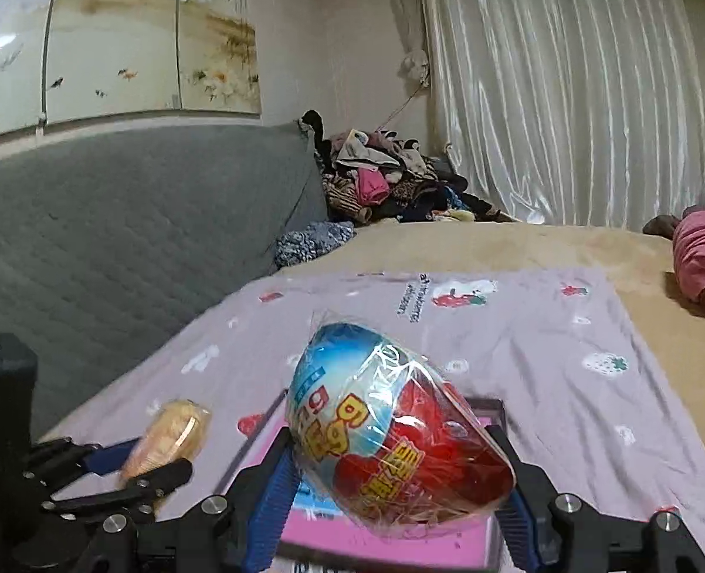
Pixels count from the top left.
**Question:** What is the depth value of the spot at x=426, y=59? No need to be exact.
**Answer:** 221 cm

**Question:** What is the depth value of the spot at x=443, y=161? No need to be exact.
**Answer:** 238 cm

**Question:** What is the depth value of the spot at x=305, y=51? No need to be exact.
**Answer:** 212 cm

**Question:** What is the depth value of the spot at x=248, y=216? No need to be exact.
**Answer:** 125 cm

